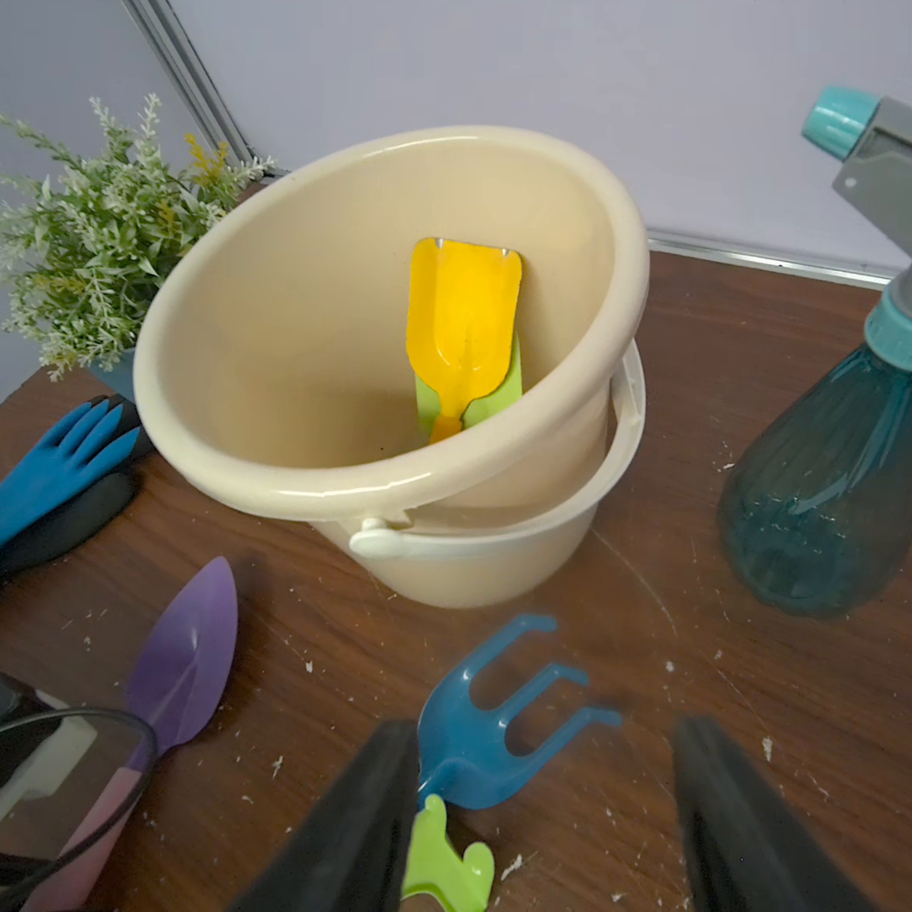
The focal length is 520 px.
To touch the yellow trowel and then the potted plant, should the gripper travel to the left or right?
left
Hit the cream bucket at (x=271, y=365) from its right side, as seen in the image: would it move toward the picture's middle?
no
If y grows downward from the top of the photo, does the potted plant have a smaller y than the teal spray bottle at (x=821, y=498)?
yes
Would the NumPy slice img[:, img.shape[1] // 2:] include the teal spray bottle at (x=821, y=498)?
yes
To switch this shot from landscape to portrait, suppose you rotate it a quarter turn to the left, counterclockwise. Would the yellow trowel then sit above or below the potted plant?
above
